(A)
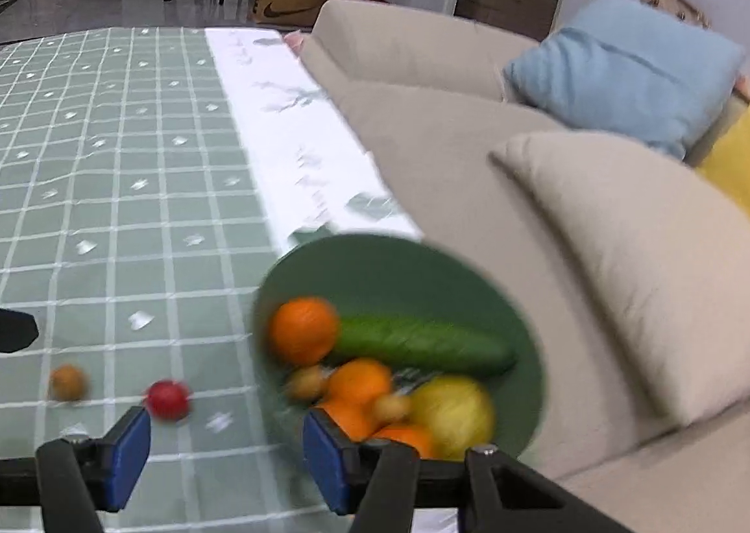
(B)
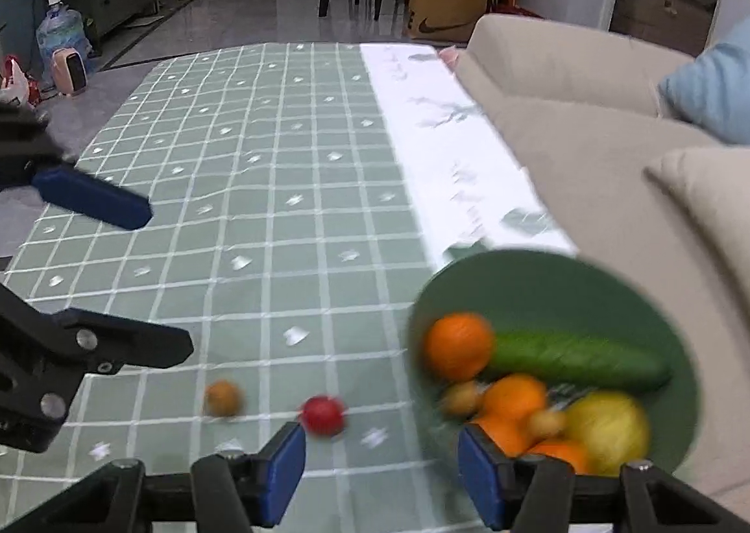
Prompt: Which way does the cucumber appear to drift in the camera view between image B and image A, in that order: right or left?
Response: left

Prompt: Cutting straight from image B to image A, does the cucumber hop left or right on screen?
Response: left

